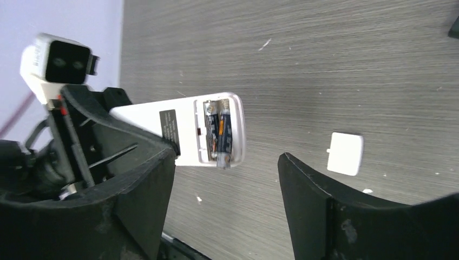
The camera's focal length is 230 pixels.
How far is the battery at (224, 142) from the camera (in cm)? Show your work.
True span: about 5.0 cm
Endpoints: (223, 168), (227, 99)
Span in the image = sqrt((227 - 223)^2 + (168 - 99)^2) = 69 px
Distance = focal length * true span / span in the image = 230 * 5.0 / 69 = 16.7 cm
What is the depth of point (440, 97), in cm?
23.4
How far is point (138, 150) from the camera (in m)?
0.195
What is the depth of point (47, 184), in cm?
24.1
